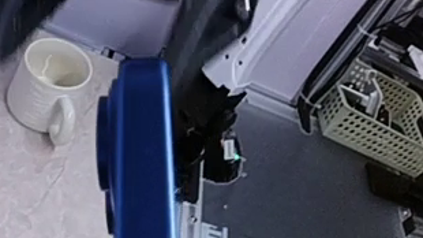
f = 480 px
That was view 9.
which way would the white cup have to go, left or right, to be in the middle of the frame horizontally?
right
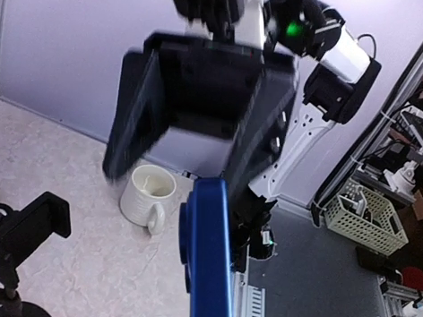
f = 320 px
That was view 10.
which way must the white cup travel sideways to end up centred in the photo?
right
